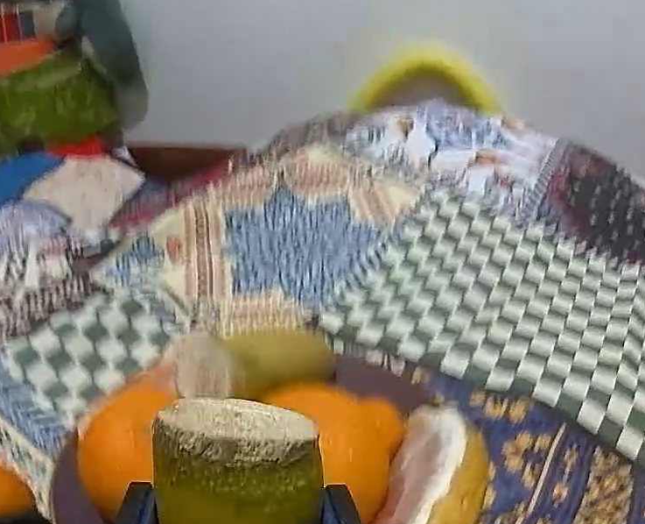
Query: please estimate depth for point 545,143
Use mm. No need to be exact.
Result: 532 mm.
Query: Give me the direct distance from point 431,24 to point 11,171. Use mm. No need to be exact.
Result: Roughly 1000 mm.
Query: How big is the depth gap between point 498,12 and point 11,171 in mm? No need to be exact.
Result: Point 498,12 sits 196 mm further back.
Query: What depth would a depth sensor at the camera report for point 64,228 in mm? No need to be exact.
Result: Roughly 838 mm from the viewpoint.
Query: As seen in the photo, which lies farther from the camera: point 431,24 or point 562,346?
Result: point 431,24
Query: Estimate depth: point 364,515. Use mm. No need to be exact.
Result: Around 182 mm.
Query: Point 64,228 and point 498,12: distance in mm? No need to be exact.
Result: Approximately 1053 mm.
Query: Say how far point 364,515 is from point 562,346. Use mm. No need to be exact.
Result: I get 195 mm.
